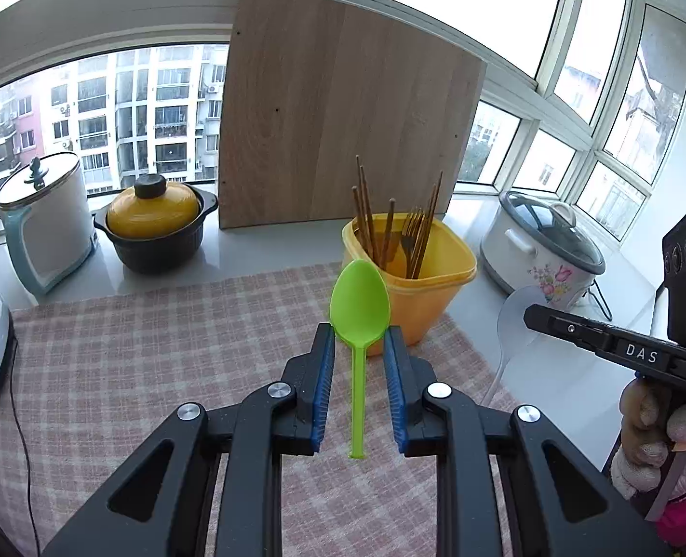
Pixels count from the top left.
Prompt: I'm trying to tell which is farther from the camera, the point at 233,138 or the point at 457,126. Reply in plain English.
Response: In terms of distance to the camera, between the point at 233,138 and the point at 457,126 the larger belongs to the point at 457,126.

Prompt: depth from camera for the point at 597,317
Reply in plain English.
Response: The point at 597,317 has a depth from the camera of 21.9 inches.

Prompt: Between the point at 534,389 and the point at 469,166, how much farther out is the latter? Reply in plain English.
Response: Relative to the camera, the point at 469,166 is deeper than the point at 534,389 by 19.7 inches.

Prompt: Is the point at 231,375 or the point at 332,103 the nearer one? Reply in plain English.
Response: From the camera's viewpoint, the closer of the point at 231,375 and the point at 332,103 is the point at 231,375.

